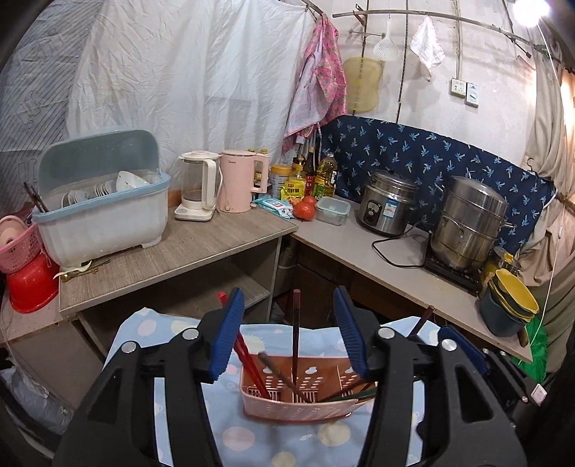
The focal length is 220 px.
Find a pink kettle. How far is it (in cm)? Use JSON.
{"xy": [236, 164], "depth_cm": 76.4}
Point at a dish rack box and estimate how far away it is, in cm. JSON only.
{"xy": [96, 227], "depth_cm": 37.9}
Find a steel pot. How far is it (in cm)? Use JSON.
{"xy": [388, 201], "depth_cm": 85.0}
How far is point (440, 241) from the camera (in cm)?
69.4
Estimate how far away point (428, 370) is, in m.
0.060
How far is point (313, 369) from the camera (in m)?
0.266
